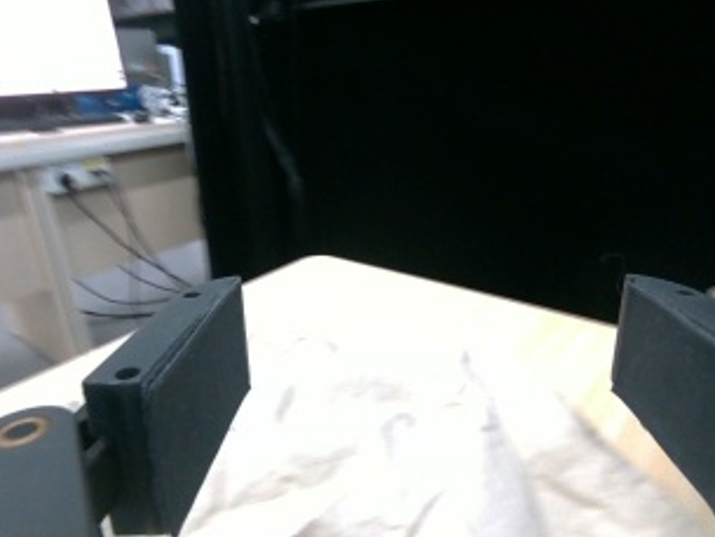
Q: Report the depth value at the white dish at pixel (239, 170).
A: I don't see any white dish in this image.
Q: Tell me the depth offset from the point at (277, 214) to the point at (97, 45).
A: Estimated 0.28 m.
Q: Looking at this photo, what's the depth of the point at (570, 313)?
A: Roughly 1.07 m from the viewpoint.
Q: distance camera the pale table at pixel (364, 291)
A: Its depth is about 0.56 m.
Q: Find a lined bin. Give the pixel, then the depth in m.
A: This image doesn't seem to have a lined bin in it.
